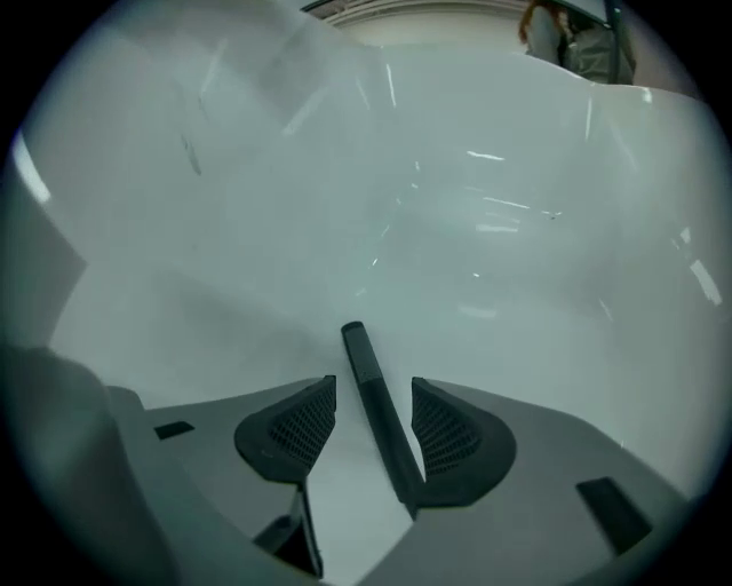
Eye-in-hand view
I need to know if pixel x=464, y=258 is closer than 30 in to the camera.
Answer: Yes
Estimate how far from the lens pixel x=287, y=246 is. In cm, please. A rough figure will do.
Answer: 26 cm
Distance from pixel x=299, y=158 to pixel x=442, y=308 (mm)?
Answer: 379 mm
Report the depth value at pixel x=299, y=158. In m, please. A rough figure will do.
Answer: 0.27 m
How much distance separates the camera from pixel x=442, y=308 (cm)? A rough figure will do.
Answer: 27 cm
